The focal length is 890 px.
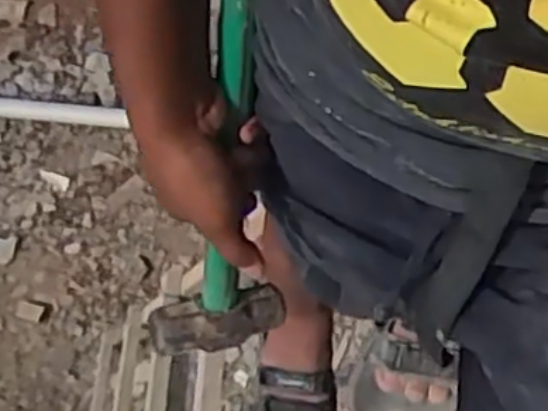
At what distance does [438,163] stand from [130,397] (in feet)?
7.199

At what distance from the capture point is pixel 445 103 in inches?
14.47

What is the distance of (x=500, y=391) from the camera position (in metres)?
0.479

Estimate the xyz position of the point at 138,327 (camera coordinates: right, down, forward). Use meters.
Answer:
(-0.361, 0.328, 2.558)

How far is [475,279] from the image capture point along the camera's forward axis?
18.03 inches

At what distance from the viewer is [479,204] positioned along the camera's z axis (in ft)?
1.467

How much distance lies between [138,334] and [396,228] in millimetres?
2137

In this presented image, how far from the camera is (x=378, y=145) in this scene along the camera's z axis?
0.482m

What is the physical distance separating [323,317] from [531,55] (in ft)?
2.953

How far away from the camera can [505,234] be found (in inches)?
17.32

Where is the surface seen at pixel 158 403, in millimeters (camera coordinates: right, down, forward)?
(-246, 431, 2064)

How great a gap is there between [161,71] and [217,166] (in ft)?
0.232

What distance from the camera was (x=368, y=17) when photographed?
1.209ft

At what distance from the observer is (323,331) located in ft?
3.889

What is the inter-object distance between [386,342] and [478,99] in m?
0.429

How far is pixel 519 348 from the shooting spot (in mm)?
469

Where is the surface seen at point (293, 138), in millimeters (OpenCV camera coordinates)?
(13, -42, 556)
